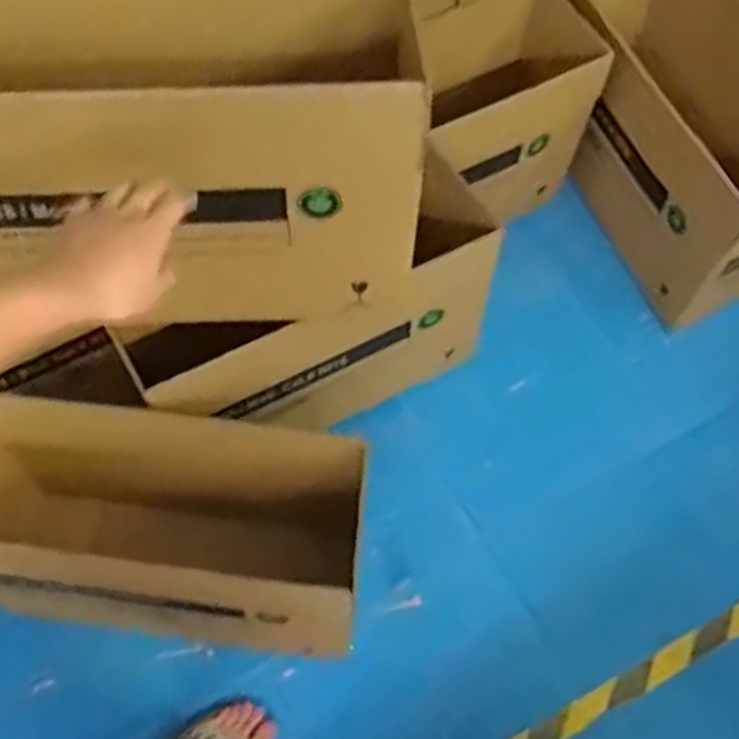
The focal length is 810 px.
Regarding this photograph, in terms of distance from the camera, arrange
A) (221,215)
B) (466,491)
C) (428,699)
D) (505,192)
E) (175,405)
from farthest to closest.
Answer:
1. (505,192)
2. (466,491)
3. (428,699)
4. (175,405)
5. (221,215)

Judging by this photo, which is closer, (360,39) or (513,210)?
(360,39)

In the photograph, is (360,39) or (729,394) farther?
(729,394)

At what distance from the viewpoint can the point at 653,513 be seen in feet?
4.538

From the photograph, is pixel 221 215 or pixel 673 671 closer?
pixel 221 215

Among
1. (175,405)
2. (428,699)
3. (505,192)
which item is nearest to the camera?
(175,405)

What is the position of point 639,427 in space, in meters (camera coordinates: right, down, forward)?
(0.481, 0.105, 1.467)

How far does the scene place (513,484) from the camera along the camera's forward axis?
137.8 cm

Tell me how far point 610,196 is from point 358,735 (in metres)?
1.038

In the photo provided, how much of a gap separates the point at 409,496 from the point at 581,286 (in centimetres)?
54.6

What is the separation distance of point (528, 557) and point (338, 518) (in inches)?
12.97

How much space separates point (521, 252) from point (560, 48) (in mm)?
368

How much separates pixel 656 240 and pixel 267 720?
1.031 m

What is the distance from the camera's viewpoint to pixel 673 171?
4.570 feet

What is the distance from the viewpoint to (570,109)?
139.4 cm

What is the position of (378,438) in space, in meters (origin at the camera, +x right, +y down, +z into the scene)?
(0.014, 0.121, 1.392)

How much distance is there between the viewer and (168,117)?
2.592ft

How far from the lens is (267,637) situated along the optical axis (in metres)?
1.239

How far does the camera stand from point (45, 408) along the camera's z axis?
1075mm

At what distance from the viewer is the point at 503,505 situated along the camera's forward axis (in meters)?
1.366

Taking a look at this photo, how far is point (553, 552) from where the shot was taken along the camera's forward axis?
4.381ft

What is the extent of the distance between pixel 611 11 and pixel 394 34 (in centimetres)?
74.4

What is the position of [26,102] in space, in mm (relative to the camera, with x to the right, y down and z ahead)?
(-332, -258, 779)
